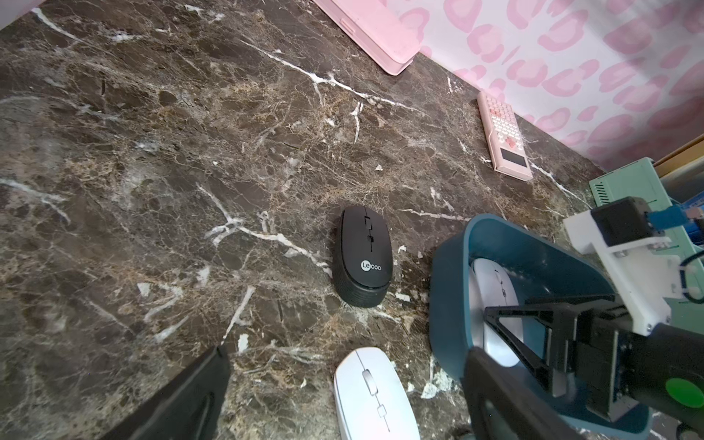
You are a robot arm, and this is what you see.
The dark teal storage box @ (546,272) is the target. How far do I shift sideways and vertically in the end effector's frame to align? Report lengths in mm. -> right 262 mm, down 113 mm
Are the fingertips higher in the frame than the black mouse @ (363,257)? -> no
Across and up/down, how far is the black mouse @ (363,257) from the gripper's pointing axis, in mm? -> right 18 mm, down 44 mm
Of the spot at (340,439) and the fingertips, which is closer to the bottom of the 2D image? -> the spot at (340,439)
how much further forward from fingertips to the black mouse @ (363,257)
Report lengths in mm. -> 126 mm
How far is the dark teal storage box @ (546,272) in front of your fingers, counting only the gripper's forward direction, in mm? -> 192 mm
